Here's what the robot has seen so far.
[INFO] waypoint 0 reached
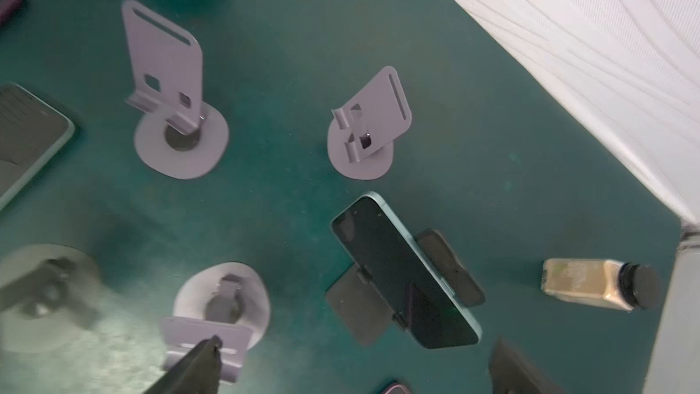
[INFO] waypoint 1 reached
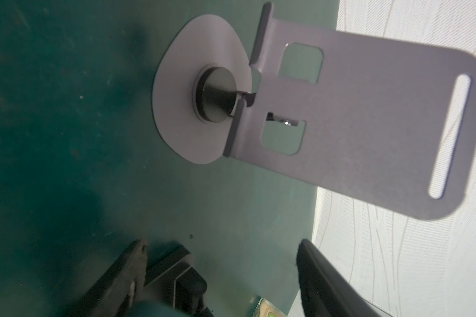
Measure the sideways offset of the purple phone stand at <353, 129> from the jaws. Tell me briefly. Looks like 2.0 in right.
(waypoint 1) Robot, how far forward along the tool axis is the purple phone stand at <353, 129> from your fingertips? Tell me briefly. Looks like 0.4 in.
